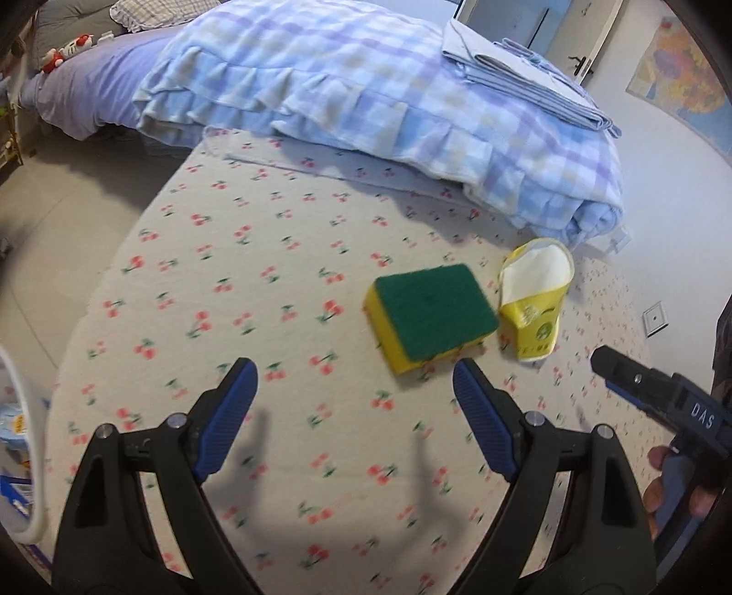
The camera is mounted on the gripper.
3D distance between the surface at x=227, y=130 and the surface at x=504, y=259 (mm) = 340
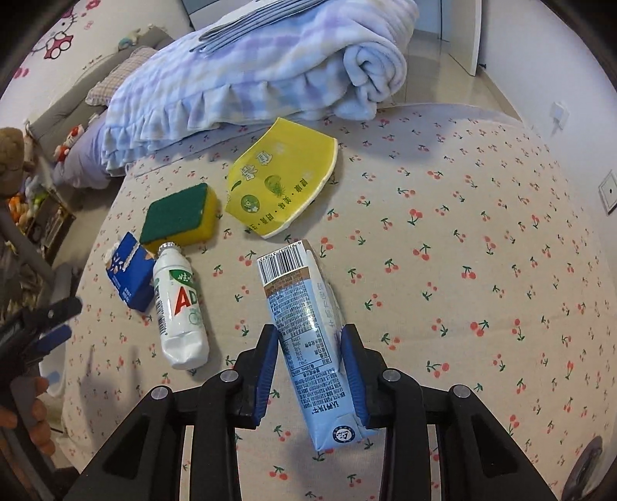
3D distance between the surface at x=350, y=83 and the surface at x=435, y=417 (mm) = 281
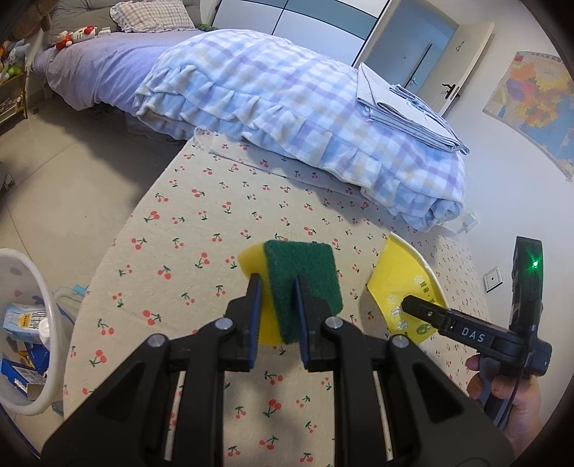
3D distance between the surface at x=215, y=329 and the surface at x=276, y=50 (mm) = 451
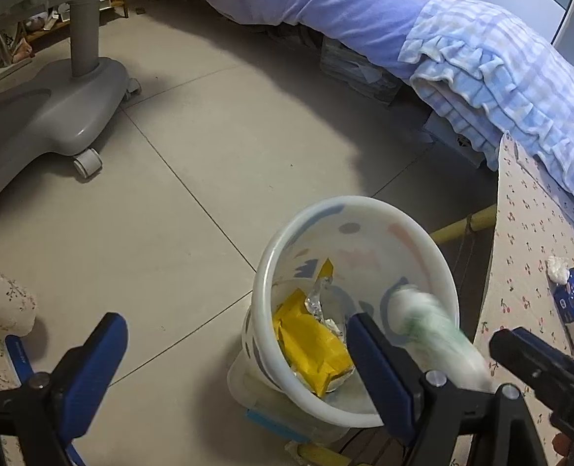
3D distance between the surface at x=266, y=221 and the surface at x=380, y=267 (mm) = 313
